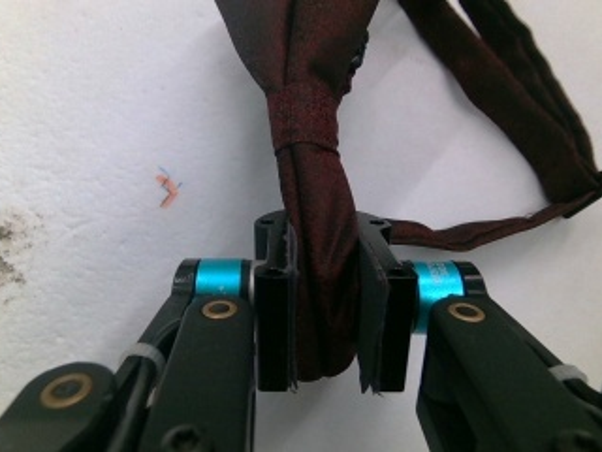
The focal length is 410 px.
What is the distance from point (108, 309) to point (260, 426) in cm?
5.4

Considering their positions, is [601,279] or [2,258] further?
[601,279]

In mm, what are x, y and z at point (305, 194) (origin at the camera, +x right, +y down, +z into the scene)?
(1, -7, 94)

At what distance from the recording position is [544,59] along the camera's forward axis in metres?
0.164

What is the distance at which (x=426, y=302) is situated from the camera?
79mm

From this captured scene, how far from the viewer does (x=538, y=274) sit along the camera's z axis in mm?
137

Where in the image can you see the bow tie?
[318, 274]

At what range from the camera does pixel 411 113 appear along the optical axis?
0.493 ft

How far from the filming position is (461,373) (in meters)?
0.060

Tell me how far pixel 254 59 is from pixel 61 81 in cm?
8.0

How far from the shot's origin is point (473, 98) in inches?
6.11

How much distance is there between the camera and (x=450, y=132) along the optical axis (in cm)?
15.0

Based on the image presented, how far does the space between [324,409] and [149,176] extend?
3.47 inches

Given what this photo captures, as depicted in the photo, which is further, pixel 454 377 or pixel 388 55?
pixel 388 55

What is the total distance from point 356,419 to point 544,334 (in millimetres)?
66

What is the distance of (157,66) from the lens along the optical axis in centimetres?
14.2

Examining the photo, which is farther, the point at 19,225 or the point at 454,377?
the point at 19,225

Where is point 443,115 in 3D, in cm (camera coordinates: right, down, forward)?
(5.2, -4.0, 15.2)
